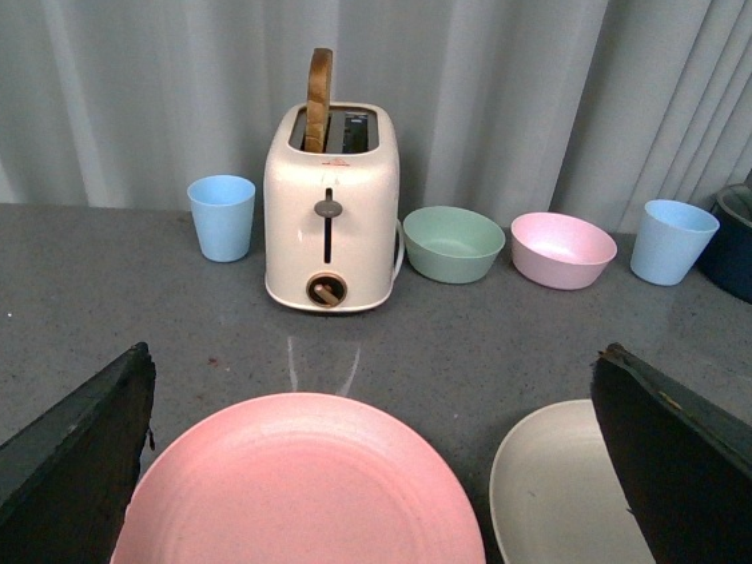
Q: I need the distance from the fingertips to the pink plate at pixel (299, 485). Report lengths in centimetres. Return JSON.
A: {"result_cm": 32.8}
